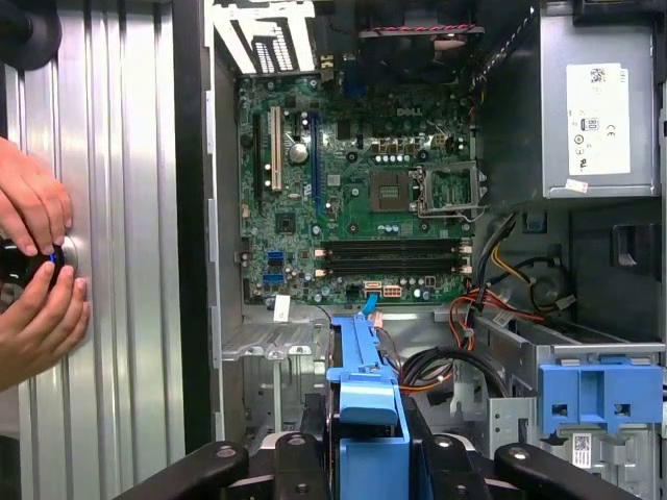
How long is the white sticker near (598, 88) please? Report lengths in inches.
3 in
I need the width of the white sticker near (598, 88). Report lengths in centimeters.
4 cm
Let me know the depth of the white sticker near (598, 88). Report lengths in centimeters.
29 cm
